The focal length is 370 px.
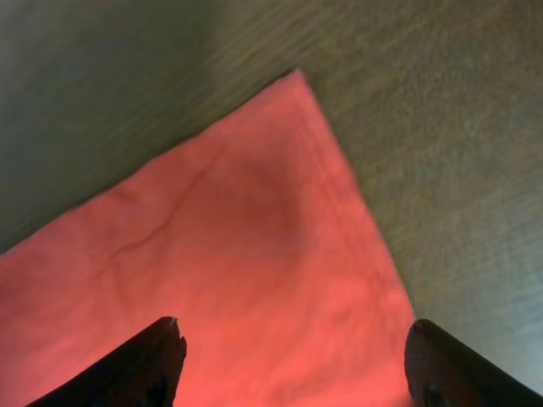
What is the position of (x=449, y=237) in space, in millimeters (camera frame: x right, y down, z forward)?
(84, 16, 169)

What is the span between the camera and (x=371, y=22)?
180 millimetres

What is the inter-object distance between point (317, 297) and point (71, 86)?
0.207 m

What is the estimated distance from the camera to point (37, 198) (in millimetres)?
259

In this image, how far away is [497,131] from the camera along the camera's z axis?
16.1 cm

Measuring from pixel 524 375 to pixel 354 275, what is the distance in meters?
0.087

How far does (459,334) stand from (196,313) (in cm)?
14.1

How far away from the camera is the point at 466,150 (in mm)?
166

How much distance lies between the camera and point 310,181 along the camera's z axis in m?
0.192

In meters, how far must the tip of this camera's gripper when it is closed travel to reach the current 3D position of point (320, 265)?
0.098

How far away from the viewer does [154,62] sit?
0.225 m

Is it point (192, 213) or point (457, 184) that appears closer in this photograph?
point (457, 184)

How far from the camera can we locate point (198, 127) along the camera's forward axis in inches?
8.47

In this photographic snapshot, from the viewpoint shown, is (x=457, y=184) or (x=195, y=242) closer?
(x=457, y=184)

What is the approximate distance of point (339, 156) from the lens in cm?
18.6

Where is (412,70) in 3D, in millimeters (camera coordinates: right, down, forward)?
(68, -64, 173)

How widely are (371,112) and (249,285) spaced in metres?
0.113

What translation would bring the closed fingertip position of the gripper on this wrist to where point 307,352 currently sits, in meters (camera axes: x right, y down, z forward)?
(0.014, 0.044, 0.099)

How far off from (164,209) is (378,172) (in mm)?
126

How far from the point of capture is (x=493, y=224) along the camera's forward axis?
0.162 metres

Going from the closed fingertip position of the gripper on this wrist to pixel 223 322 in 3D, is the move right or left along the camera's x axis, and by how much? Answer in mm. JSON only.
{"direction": "left", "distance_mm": 33}

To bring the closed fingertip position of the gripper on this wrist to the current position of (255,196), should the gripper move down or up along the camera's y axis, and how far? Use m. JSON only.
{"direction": "up", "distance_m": 0.039}

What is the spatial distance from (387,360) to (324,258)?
59 millimetres

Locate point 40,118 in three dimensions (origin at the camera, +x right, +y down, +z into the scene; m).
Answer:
(-0.157, -0.058, 0.257)

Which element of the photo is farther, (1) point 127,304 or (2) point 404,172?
(1) point 127,304
